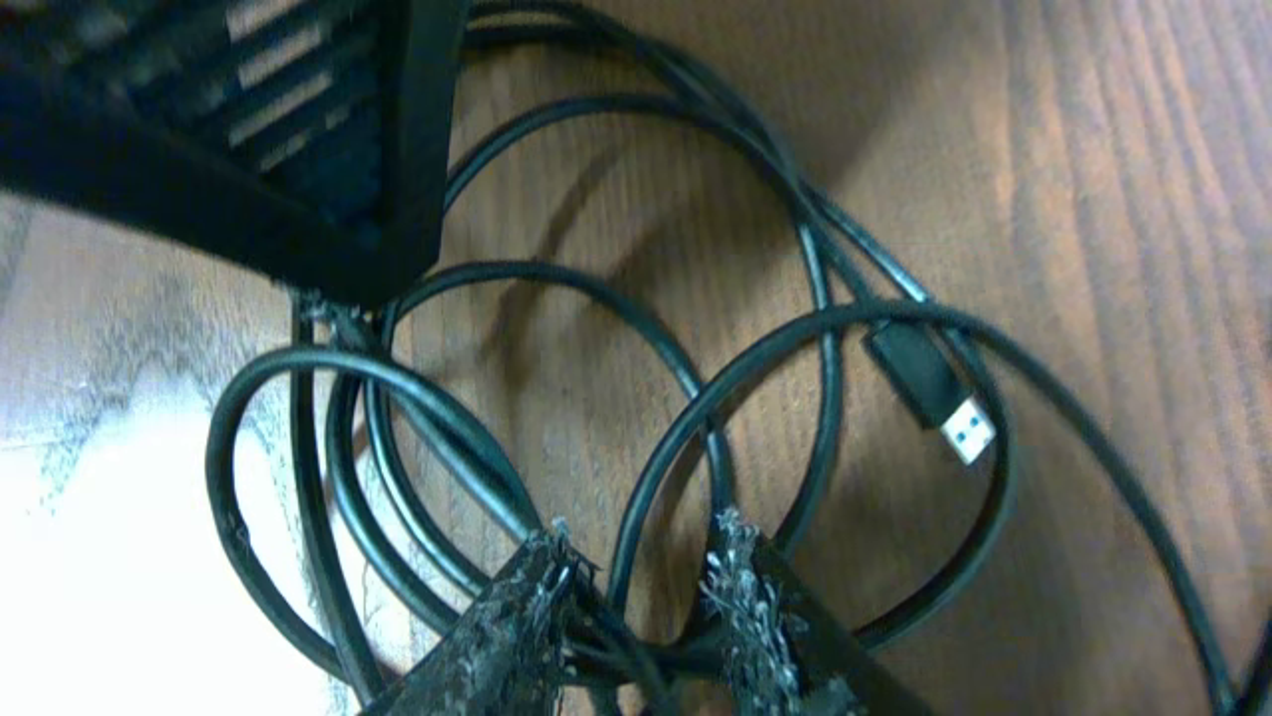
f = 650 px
Question: Check whether the width of the plug located at 903,349 is under 3 centimeters. Reply YES or NO.
Answer: YES

Question: I'd like the real length of the plug located at 903,349, please. [cm]
Answer: 3.8

Question: How far away does the plug located at 903,349 sit from the point where this was shot? [cm]
Answer: 15.5

